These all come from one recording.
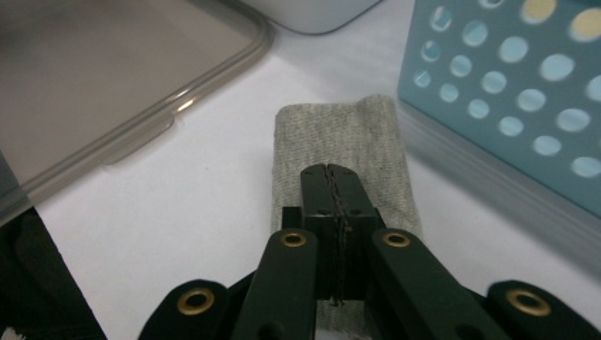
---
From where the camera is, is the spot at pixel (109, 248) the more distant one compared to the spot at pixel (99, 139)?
No
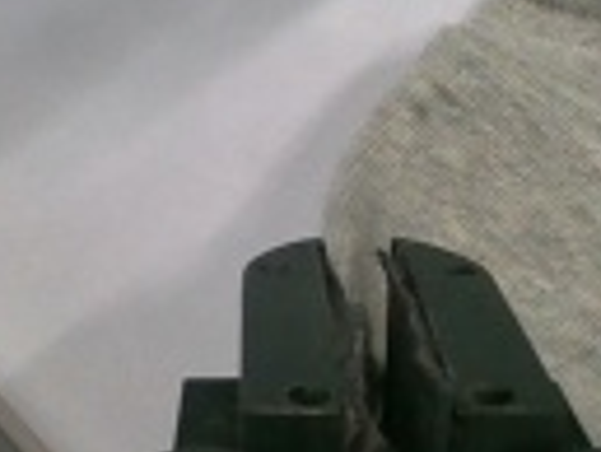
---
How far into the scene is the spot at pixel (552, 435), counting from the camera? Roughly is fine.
7 centimetres
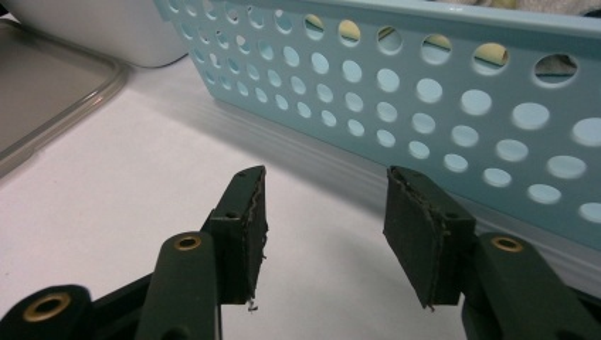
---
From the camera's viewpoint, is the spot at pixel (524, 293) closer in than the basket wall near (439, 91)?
Yes
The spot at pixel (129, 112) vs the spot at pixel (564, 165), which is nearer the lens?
The spot at pixel (564, 165)
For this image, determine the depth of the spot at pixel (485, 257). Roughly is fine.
6 centimetres
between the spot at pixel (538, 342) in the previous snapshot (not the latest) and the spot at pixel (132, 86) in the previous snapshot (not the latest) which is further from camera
The spot at pixel (132, 86) in the previous snapshot (not the latest)
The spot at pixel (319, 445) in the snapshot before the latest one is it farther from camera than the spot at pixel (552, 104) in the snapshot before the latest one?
No
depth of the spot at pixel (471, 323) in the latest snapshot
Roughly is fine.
7 centimetres
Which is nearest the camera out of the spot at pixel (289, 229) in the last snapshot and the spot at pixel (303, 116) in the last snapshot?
The spot at pixel (289, 229) in the last snapshot
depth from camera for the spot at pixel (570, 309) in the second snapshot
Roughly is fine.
11 centimetres
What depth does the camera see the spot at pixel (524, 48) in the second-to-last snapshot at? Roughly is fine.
13 centimetres
